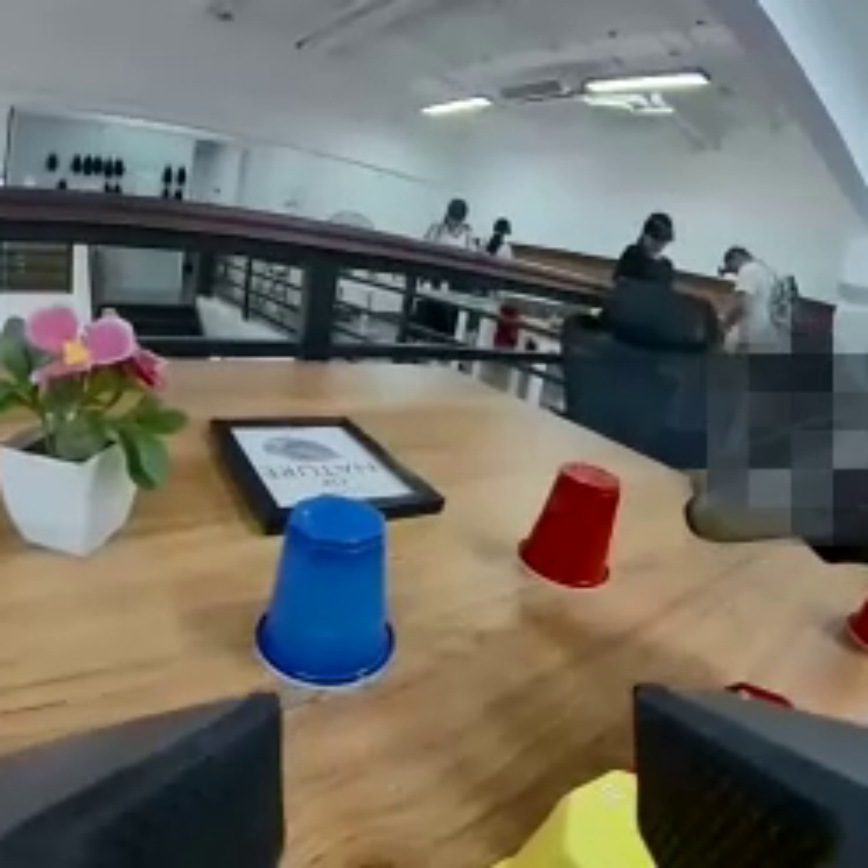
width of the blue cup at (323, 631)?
5.1 centimeters, roughly.

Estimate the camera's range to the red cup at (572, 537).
I'd say 36.7 centimeters.

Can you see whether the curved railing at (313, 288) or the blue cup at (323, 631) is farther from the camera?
The curved railing is more distant.

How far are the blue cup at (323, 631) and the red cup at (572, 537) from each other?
19.6 centimeters or so.

